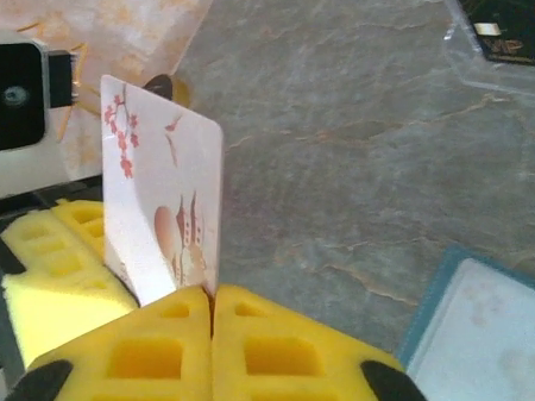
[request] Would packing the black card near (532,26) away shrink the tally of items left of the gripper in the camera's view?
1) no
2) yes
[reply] 1
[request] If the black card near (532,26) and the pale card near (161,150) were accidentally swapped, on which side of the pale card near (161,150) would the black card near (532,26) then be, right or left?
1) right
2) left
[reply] 2
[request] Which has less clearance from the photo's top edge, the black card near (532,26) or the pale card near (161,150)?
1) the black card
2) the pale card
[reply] 1
